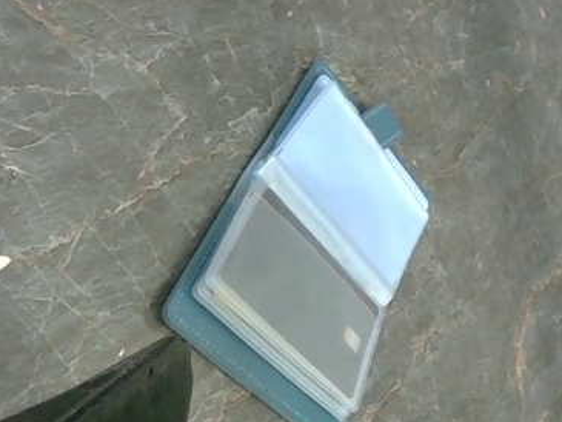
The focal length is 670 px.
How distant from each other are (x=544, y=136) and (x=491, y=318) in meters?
0.182

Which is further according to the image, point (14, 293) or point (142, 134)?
point (142, 134)

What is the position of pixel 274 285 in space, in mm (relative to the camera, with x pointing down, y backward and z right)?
(31, -276, -2)

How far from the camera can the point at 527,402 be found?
1.358ft

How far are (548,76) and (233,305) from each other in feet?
1.311

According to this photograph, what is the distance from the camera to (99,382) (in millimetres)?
116

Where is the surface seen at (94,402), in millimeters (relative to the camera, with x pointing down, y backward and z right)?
(30, -106, -28)

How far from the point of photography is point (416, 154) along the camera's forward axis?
386 mm

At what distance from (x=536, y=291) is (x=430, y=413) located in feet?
0.516

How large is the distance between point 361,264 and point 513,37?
0.287 metres

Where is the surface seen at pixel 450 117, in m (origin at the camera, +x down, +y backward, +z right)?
(-0.059, -0.420, 0.108)

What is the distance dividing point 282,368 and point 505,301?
0.211m

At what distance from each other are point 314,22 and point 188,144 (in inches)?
4.39

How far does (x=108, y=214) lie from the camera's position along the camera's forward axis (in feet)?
0.821

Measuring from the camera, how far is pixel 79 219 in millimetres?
242

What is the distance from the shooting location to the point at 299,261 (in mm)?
289

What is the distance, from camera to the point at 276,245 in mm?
282

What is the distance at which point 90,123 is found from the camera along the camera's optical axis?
0.832ft

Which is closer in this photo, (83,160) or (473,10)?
(83,160)

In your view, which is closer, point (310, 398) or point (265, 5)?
point (310, 398)

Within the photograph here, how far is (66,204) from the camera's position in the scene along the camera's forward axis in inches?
9.48

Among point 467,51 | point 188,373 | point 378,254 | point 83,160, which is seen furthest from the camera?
point 467,51

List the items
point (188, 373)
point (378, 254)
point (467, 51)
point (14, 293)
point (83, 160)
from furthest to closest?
1. point (467, 51)
2. point (378, 254)
3. point (83, 160)
4. point (14, 293)
5. point (188, 373)
